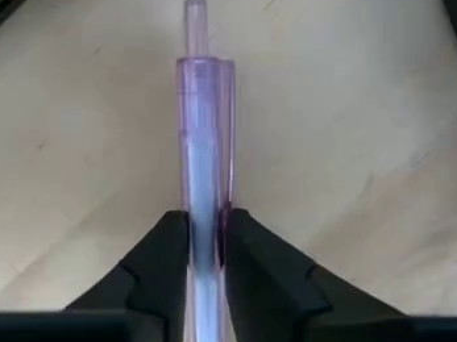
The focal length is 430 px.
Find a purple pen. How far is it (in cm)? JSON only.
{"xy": [206, 73], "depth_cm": 10.1}
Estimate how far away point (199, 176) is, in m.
0.103
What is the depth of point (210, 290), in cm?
10.4
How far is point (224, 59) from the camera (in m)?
0.101
